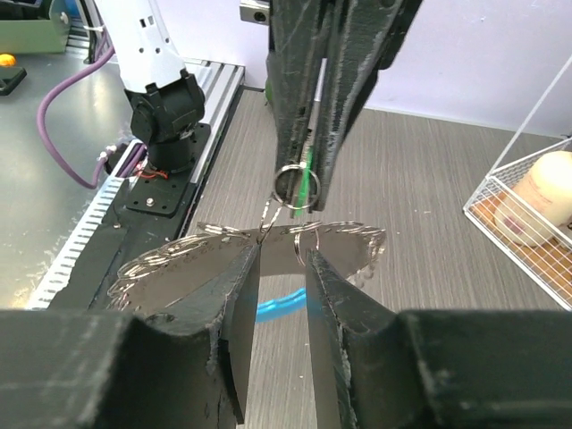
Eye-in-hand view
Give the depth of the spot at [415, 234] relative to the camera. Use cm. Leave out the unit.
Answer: 49.5
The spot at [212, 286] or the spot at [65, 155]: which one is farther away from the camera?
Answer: spot at [65, 155]
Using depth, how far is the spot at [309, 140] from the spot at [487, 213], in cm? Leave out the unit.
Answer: 47.7
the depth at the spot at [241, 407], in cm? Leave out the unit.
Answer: 9.6
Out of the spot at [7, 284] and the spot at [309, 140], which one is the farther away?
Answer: spot at [7, 284]
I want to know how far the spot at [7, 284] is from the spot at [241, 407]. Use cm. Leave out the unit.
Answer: 43.1
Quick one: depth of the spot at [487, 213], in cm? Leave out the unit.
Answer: 51.2
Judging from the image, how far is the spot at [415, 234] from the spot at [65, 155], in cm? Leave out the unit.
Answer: 53.4
